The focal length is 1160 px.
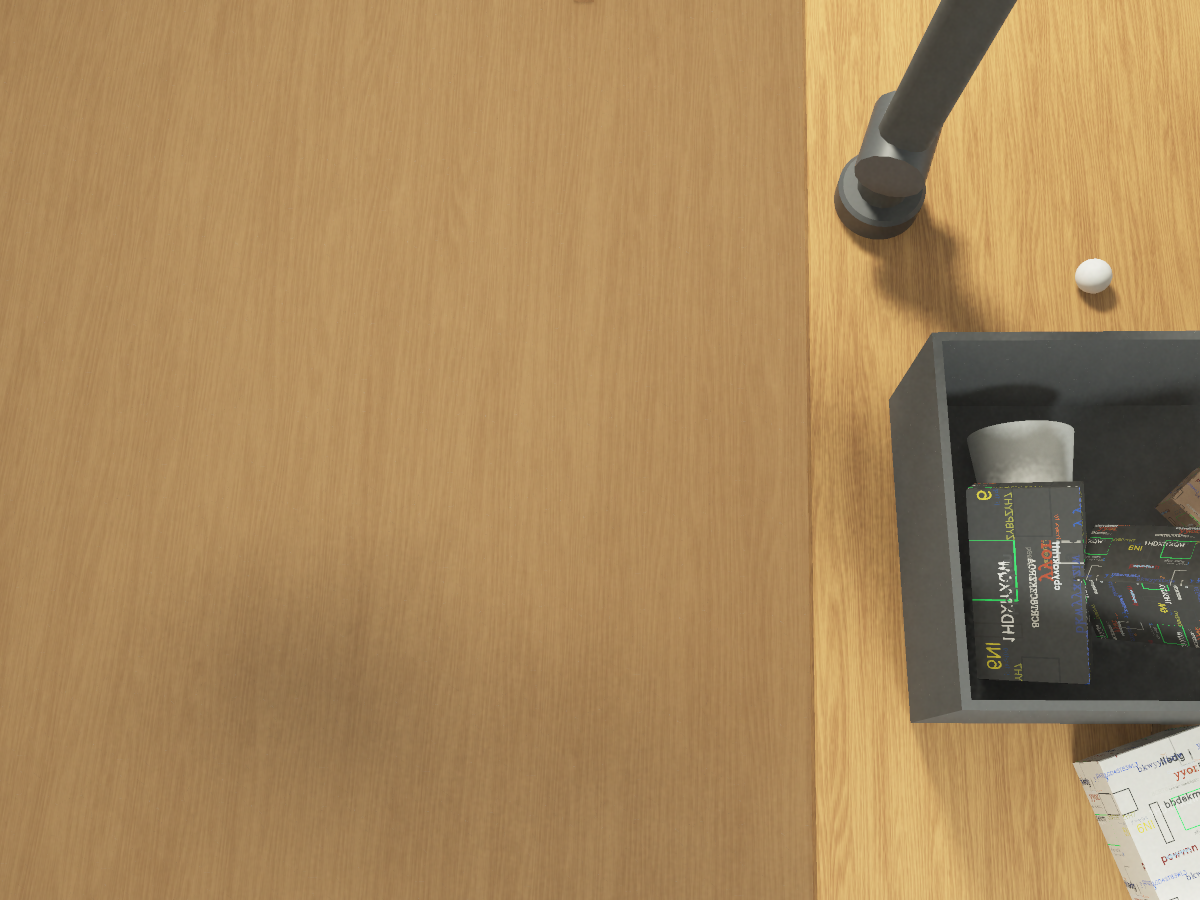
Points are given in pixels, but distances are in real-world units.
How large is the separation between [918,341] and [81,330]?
1532 mm

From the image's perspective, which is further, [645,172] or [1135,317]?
[645,172]

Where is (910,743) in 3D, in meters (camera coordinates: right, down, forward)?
(0.272, 0.257, 1.014)

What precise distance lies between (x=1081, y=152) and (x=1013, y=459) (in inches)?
14.93

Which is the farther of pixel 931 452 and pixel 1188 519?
pixel 1188 519

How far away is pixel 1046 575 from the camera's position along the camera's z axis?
0.945 metres

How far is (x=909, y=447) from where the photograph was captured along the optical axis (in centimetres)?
101.9

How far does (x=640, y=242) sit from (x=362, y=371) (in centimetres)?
53.8

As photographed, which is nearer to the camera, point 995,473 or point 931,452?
point 931,452

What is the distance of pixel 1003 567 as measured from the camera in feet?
3.149

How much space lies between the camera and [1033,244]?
3.754 ft

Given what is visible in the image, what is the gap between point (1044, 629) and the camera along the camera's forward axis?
95.0 cm

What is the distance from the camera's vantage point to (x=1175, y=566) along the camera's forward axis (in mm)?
893

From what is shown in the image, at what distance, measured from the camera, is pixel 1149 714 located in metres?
0.888

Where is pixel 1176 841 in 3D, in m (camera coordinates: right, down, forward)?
(0.462, 0.314, 0.927)

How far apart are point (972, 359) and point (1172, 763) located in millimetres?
367

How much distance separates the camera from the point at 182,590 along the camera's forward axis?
1.901m
